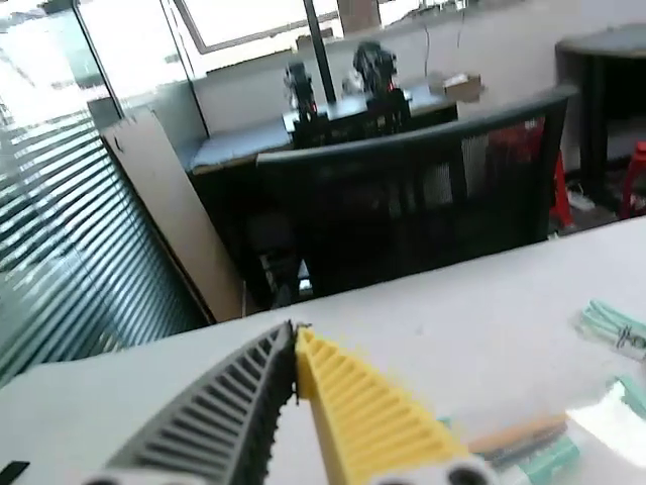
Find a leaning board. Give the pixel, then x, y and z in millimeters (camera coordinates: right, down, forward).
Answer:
(172, 212), at (-405, -81, 1225)

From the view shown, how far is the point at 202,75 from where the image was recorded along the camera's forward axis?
194.3cm

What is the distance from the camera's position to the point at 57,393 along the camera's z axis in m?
0.627

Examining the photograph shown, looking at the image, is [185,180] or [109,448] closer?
[109,448]

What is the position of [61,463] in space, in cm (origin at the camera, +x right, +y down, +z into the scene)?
(-29.1, 24.5, 50.7)

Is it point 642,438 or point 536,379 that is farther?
point 536,379

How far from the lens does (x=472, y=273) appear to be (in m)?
0.609

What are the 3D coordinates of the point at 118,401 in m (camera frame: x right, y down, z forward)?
(-0.257, 0.199, 0.576)

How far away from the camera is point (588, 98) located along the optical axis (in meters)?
2.054

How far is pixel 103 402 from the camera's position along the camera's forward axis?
1.918ft

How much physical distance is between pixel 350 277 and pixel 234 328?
0.908 feet

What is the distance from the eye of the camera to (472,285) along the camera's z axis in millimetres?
587

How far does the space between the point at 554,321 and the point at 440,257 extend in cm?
33.8

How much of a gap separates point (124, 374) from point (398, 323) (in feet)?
1.237

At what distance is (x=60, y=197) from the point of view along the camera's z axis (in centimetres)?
88.5

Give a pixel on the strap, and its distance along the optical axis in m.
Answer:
(614, 325), 0.463 m

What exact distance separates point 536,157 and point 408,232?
23.2 cm

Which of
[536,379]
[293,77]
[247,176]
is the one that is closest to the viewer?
[536,379]

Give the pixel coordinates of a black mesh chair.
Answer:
(405, 201)

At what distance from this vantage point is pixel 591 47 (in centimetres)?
185.2
